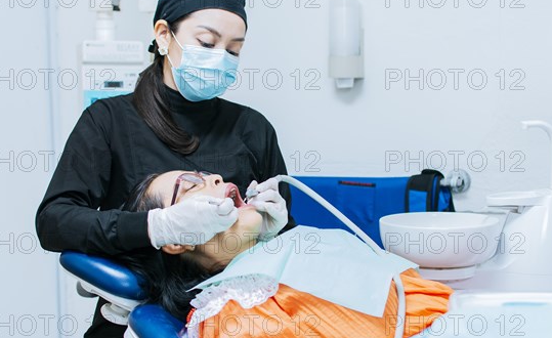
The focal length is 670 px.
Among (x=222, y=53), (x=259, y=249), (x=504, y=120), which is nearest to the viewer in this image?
(x=259, y=249)

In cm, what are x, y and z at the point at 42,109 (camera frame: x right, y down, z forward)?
(-91, -23, 261)

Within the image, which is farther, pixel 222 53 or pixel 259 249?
pixel 222 53

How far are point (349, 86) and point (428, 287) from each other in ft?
3.70

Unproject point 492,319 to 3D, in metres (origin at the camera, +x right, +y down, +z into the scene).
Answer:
(0.37, 0.26, 1.14)

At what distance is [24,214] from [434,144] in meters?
1.58

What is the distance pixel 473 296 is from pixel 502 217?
106cm

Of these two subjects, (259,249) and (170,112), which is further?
(170,112)

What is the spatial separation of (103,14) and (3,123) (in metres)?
0.64

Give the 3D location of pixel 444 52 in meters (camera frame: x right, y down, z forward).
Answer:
(0.58, -0.40, 2.29)

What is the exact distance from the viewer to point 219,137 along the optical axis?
72.5 inches

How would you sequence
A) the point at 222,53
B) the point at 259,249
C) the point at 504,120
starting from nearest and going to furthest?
the point at 259,249
the point at 222,53
the point at 504,120

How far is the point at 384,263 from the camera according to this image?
1.40m

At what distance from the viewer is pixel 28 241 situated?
8.62ft

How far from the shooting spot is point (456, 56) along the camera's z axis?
2.28 metres

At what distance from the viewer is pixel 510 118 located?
2.20m

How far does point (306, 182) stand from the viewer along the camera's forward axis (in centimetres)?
231

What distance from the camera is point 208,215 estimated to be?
1.38 metres

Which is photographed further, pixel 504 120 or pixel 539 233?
pixel 504 120

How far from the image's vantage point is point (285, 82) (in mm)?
2560

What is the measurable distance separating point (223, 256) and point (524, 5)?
132 cm

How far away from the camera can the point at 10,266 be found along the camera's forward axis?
261cm

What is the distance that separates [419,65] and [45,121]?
144cm
